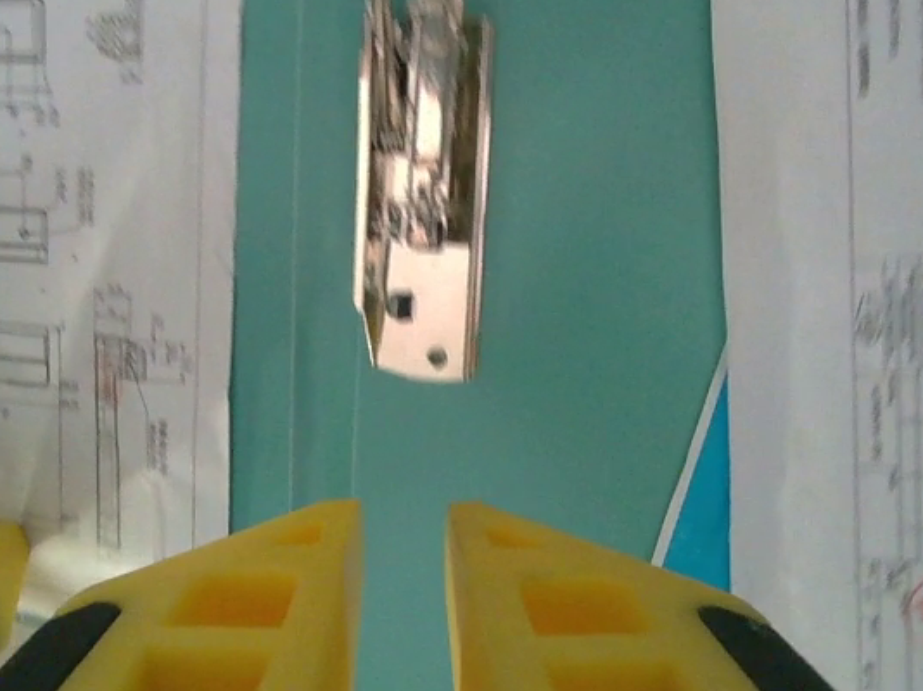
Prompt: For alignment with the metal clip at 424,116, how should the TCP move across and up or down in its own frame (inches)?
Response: Move the gripper 0.2in right and 1.3in up.

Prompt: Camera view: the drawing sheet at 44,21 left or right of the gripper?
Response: I'm going with left.

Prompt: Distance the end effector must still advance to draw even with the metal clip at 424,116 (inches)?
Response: 4.2in along the approach axis.

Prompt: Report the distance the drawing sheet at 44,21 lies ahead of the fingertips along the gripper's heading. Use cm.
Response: Roughly 15.9cm ahead of the tips.

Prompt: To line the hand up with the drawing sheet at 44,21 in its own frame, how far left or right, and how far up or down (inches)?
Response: Move 4.5in left and 2.1in up.

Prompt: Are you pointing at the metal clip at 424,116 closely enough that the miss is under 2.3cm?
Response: No

